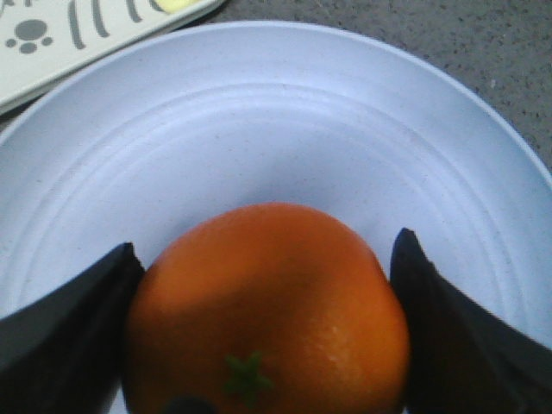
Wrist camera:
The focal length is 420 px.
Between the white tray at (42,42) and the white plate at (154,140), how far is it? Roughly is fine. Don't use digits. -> Seventy-eight millimetres
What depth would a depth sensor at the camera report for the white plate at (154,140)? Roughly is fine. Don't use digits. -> One hundred seventy-eight millimetres
